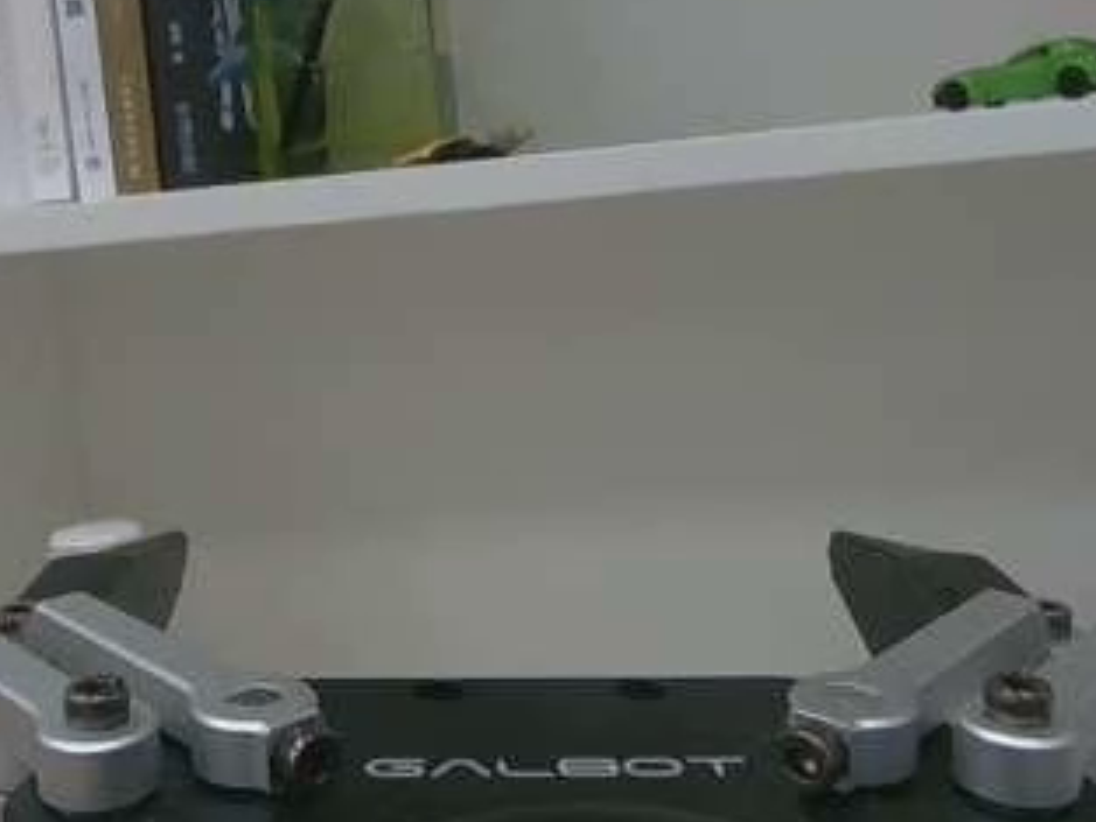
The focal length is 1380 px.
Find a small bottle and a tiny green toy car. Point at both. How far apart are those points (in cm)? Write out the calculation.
Small bottle: pixel (344, 47), depth: about 63.9 cm
Tiny green toy car: pixel (1069, 68), depth: about 52.4 cm
Difference in the image plane: about 28.5 cm
Depth difference = 63.9 - 52.4 = 11.5 cm
Straight-line distance = sqrt(difference in the image plane^2 + depth difference^2) = sqrt(28.5^2 + 11.5^2) = 30.7 cm
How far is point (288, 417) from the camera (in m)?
0.789
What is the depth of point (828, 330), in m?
0.739
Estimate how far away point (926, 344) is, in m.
0.731
